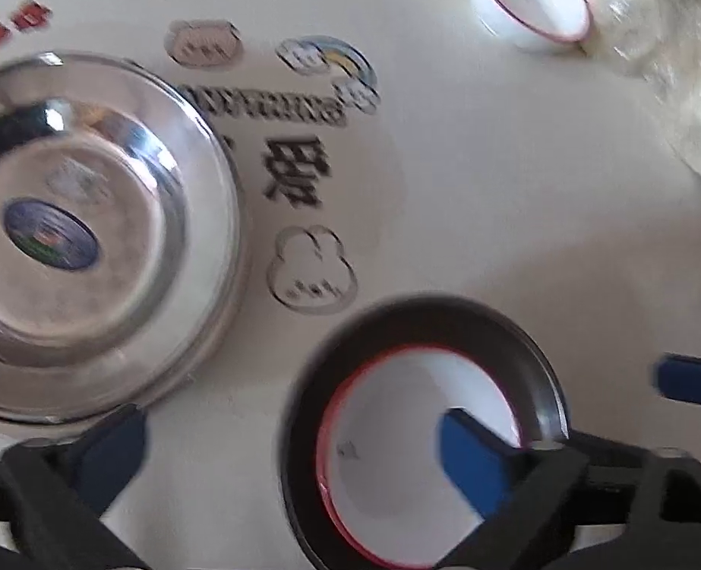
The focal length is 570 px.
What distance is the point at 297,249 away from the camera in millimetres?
270

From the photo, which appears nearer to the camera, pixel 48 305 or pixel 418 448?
pixel 48 305

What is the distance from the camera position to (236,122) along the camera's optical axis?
275mm

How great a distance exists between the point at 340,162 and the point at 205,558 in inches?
8.01

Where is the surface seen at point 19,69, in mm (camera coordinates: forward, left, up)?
(212, 148, 99)

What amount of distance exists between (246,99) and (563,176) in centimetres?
19.7

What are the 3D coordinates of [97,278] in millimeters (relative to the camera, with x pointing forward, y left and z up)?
(229, 109, 3)

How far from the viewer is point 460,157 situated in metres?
0.312

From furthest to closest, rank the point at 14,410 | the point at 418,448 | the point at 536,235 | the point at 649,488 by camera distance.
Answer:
the point at 536,235, the point at 418,448, the point at 14,410, the point at 649,488

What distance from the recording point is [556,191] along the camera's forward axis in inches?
12.94

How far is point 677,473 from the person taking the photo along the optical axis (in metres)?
0.083

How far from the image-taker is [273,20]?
0.296 m

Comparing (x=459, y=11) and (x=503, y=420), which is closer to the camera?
(x=503, y=420)

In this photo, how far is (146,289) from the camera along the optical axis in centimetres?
23.2

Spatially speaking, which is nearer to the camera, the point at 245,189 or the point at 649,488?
the point at 649,488

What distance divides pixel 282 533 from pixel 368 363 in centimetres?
9.3

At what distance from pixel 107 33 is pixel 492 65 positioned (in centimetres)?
23.4

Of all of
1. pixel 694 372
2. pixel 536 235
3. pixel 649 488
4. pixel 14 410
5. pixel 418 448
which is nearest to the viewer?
pixel 649 488

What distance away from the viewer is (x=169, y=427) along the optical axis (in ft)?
0.764

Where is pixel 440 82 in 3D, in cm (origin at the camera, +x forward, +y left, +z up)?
(32.1, -5.5, 12.0)

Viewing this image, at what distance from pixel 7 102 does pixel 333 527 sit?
0.751 ft

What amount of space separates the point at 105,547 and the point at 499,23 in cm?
34.6

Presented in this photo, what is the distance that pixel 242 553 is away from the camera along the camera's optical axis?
230 millimetres
